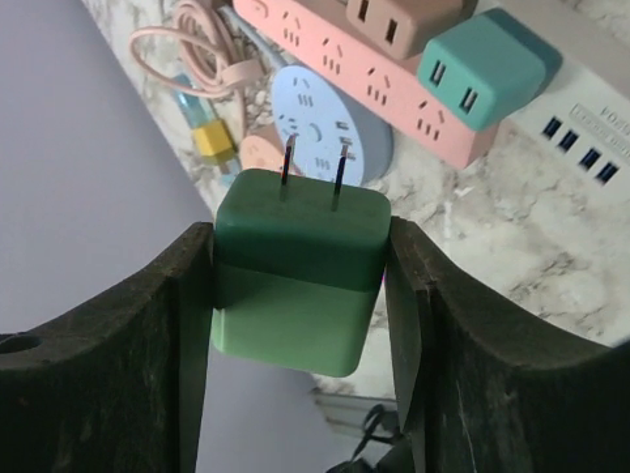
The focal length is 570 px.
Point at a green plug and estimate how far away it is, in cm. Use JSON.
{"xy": [301, 228], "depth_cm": 12.7}
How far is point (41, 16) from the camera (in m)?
0.84
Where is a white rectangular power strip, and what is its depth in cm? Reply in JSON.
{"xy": [613, 116], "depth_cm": 23.6}
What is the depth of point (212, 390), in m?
0.78
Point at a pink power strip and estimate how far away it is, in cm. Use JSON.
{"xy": [297, 18], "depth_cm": 38.0}
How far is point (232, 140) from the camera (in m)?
0.63
